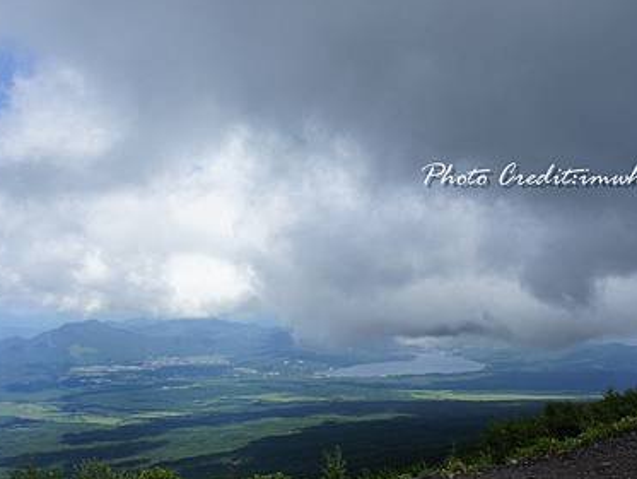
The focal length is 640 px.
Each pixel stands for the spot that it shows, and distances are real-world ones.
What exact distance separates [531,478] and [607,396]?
404 inches

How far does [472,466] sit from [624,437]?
162 inches

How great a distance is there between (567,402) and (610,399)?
5.11 m

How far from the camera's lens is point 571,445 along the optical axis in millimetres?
18381

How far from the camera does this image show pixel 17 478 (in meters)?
36.0

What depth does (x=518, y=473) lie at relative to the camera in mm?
16940

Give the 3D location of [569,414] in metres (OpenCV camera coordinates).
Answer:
(9.76, 6.89, 26.52)

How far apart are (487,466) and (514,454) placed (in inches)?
65.0

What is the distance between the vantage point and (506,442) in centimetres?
2658

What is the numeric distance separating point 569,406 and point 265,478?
15.5 m

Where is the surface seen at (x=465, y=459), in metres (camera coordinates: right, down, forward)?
(4.95, 7.51, 22.59)

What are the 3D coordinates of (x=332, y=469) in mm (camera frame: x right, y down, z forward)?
(381, 7175, 20123)

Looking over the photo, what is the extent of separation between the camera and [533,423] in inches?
1056

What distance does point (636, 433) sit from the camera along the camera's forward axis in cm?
1852

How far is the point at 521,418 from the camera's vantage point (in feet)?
104

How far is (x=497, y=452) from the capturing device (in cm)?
2151

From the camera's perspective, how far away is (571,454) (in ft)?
58.8

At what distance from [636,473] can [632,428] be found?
163 inches
